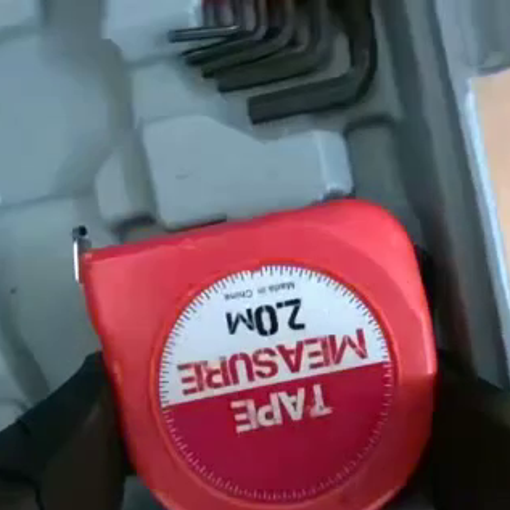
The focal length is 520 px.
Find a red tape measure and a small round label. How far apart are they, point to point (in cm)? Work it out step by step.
Red tape measure: pixel (261, 314), depth ≈ 8.1 cm
Small round label: pixel (275, 369), depth ≈ 8.2 cm
Gap across the image ≈ 0.9 cm
Depth gap = 8.2 - 8.1 = 0.1 cm
Total distance = sqrt(gap across the image^2 + depth gap^2) = sqrt(0.9^2 + 0.1^2) = 0.9 cm
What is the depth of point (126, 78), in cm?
10.0
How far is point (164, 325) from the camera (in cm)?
8.1
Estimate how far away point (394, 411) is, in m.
0.082
